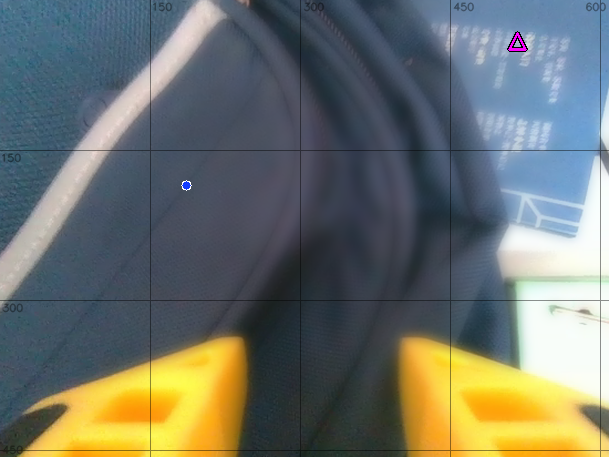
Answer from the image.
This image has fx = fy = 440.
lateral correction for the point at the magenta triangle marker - Right.
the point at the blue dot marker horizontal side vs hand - Left.
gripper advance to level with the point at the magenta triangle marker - 3 inches.
